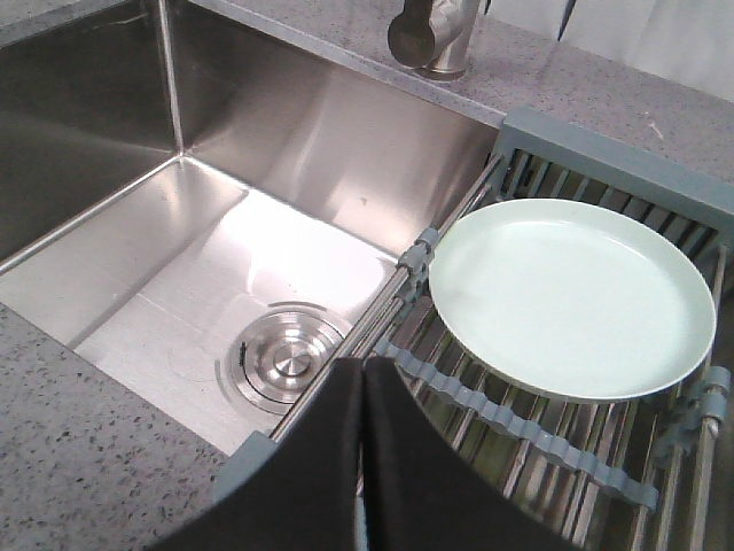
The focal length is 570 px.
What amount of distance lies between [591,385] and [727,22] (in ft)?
1.305

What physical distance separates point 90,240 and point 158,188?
0.101m

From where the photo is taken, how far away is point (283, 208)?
2.123 feet

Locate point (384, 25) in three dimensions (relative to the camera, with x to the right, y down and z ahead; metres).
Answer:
(0.017, -0.234, 0.570)

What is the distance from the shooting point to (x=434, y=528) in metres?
0.061

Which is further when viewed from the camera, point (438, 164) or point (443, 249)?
point (438, 164)

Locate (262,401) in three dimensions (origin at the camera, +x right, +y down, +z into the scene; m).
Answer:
(-0.088, 0.119, 0.472)

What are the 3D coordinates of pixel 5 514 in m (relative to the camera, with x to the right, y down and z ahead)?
(-0.133, 0.094, 0.208)

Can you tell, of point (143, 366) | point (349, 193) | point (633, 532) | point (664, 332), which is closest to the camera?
point (633, 532)

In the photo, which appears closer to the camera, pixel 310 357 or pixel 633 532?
pixel 633 532

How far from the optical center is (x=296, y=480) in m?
0.072

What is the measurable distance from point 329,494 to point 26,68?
0.534m

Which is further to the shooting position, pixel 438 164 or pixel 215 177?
pixel 215 177

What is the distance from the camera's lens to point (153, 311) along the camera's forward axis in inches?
20.72

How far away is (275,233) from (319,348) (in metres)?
0.161

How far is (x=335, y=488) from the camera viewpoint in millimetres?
70

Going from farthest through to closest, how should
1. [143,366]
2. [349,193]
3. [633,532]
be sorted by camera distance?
1. [349,193]
2. [143,366]
3. [633,532]

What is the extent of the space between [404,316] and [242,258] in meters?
0.289

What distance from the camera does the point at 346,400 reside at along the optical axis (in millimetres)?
95

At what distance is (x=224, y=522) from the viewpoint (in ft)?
0.201

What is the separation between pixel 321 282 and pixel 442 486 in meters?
0.505

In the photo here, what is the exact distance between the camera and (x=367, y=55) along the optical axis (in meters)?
0.513

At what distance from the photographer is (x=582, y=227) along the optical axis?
417 mm
